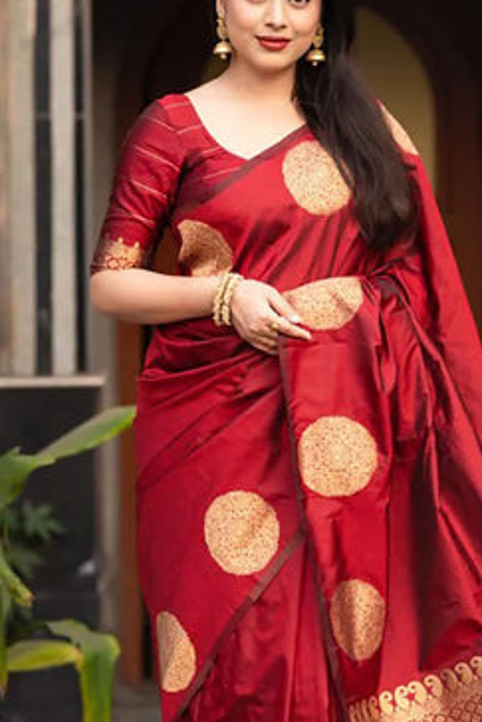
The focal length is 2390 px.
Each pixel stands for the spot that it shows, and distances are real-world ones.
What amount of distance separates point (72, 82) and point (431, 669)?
290 centimetres

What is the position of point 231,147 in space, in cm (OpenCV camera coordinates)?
(-2, -35, 398)

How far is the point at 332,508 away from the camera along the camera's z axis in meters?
3.92

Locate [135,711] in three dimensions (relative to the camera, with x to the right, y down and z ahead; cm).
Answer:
(-33, 109, 744)

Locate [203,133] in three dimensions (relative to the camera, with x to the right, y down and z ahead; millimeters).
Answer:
(-62, -377, 3988)

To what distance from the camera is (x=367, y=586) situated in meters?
3.96

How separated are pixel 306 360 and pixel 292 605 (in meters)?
0.41

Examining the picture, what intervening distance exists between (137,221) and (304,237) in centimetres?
29

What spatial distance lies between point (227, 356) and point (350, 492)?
312 millimetres

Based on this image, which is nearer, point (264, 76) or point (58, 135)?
point (264, 76)

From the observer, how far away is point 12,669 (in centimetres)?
539

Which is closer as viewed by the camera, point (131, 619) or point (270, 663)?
point (270, 663)

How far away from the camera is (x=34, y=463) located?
5.08 metres

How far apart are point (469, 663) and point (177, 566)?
0.52 meters

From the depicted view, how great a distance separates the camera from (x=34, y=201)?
649cm

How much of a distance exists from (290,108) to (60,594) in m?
2.82

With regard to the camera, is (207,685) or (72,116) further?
(72,116)

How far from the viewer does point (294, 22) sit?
397cm

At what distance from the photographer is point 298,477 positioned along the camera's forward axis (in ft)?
12.9

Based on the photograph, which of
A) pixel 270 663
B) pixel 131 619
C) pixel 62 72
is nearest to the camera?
pixel 270 663

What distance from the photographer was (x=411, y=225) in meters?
4.01

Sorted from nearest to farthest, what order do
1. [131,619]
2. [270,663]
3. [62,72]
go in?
[270,663], [62,72], [131,619]

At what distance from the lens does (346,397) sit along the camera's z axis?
3952 mm
